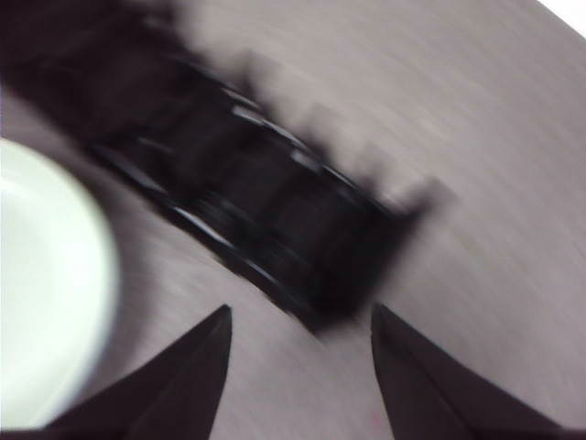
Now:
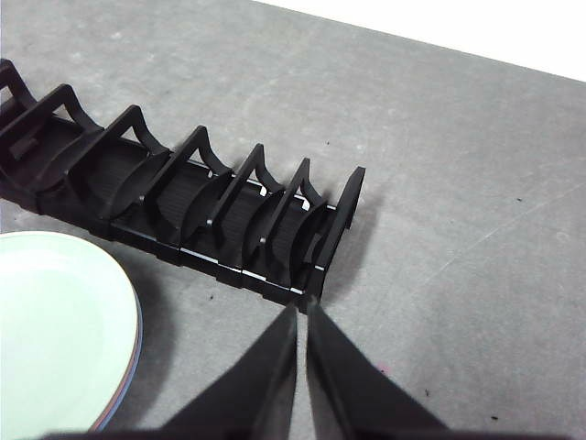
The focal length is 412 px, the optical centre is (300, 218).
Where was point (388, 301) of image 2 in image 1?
hidden
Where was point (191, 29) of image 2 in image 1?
out of view
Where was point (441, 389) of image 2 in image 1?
out of view
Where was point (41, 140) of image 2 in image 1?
out of view
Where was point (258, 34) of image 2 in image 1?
out of view
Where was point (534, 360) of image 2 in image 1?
out of view
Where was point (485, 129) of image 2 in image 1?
out of view
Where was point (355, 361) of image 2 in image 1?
on the gripper
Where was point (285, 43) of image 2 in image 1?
out of view
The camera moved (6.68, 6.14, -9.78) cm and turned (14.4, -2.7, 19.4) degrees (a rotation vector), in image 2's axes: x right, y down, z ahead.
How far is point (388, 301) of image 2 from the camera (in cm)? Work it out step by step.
In image 1: hidden, so can't triangulate
Estimated depth: about 37.8 cm
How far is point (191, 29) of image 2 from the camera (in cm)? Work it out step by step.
In image 1: out of view, so can't triangulate
Estimated depth: about 64.8 cm
